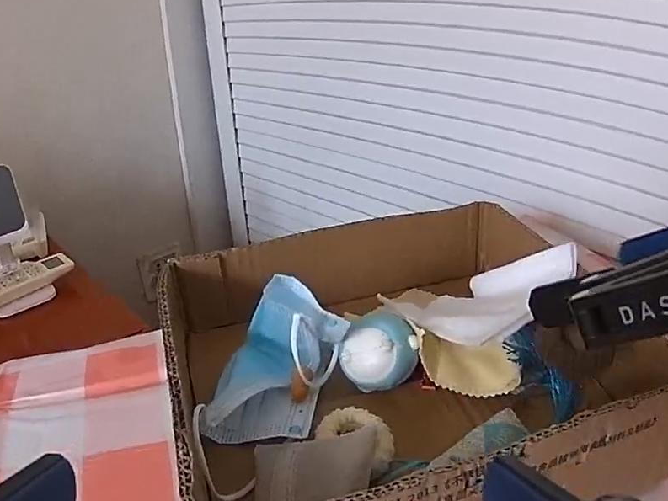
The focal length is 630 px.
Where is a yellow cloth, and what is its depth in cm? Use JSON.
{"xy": [464, 370], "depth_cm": 34.2}
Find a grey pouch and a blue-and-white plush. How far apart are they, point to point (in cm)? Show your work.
Grey pouch: pixel (312, 471), depth ≈ 29.4 cm
Blue-and-white plush: pixel (376, 354), depth ≈ 34.3 cm
Difference across the image ≈ 6.5 cm
Depth difference = 34.3 − 29.4 = 4.9 cm
Straight-line distance = √(difference across the image² + depth difference²) = √(6.5² + 4.9²) = 8.1 cm
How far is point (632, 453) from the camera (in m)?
0.26
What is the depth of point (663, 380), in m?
0.28
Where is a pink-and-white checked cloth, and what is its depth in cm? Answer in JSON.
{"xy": [119, 421], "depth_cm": 39.5}
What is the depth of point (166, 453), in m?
0.37
